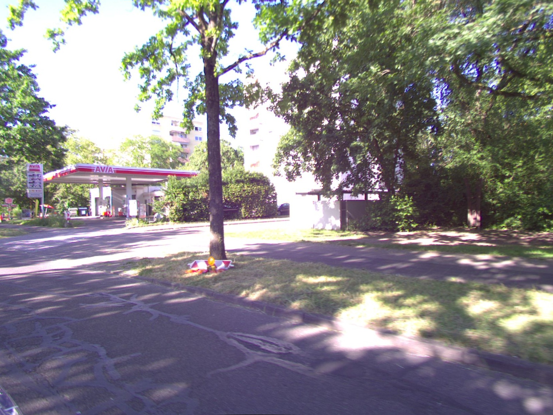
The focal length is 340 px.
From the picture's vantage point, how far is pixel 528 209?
56.6 feet

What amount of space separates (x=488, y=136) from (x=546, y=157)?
370 cm

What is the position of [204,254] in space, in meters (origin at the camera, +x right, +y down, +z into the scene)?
(-2.21, 1.38, 10.33)

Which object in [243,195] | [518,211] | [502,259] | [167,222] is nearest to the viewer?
[502,259]

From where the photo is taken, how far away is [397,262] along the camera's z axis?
332 inches

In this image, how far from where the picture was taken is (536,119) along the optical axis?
19870mm

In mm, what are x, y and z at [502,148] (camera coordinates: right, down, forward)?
(12375, -3171, 19750)

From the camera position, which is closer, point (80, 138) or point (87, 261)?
point (87, 261)

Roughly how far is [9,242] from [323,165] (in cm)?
1763

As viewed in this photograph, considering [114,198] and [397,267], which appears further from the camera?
[114,198]

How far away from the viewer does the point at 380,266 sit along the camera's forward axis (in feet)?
26.8

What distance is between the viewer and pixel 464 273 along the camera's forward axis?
23.4 feet

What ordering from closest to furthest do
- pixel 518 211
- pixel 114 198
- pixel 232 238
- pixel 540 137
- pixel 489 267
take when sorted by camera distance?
pixel 489 267 → pixel 232 238 → pixel 518 211 → pixel 540 137 → pixel 114 198

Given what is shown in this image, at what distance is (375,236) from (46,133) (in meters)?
27.5

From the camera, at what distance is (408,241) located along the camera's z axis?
13.4 m

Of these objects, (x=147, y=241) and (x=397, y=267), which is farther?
(x=147, y=241)

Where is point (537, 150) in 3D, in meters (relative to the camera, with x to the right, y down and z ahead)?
(14.28, -3.03, 19.80)

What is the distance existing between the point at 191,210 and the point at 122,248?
40.9 feet

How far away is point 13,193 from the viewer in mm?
51894

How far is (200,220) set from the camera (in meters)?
26.8

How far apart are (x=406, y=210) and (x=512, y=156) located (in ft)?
29.1

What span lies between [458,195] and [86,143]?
7706cm

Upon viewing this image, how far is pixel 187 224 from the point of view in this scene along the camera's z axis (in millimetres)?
25449
